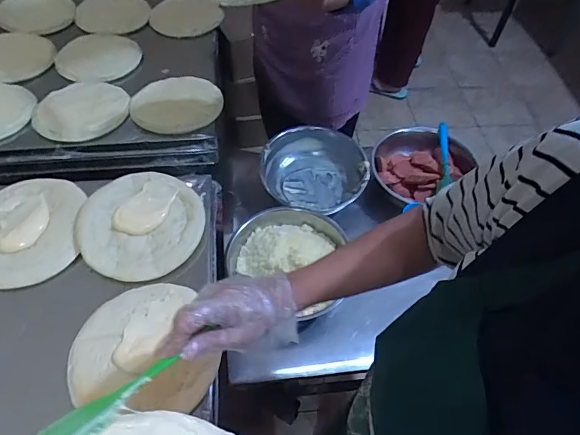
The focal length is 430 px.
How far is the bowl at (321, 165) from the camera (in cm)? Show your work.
Opposite edges: (259, 171), (370, 171)
True size ≈ 27.5 cm
Size in the image = 370 - 259 = 111 px
Depth = focal length * true size / size in the image = 430 * 27.5 / 111 = 106.5 cm
